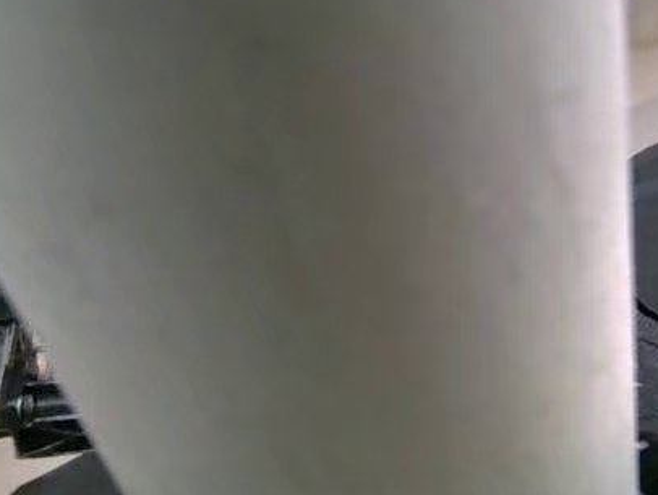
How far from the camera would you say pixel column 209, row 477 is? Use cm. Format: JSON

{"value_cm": 5.7}

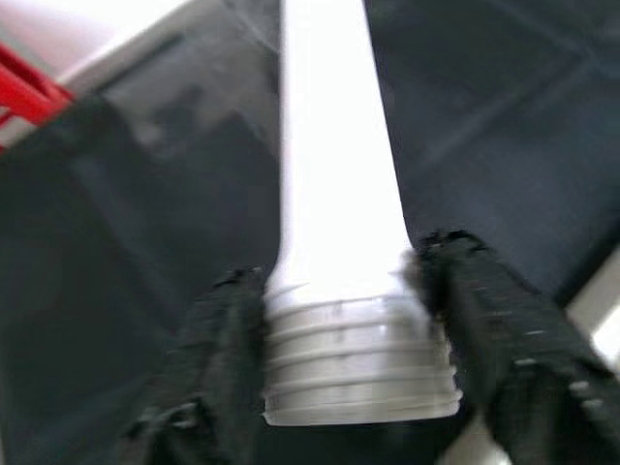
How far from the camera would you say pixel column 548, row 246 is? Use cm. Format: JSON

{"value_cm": 11.6}

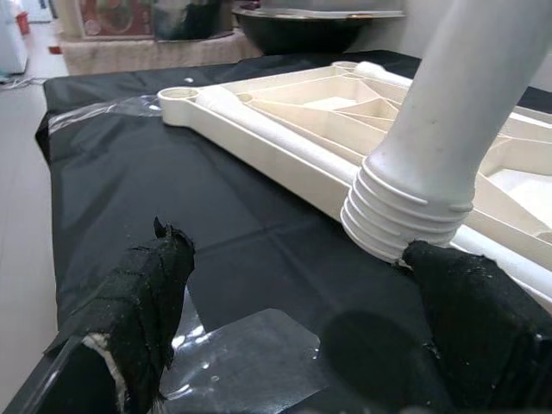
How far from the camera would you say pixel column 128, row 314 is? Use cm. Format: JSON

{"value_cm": 6.4}

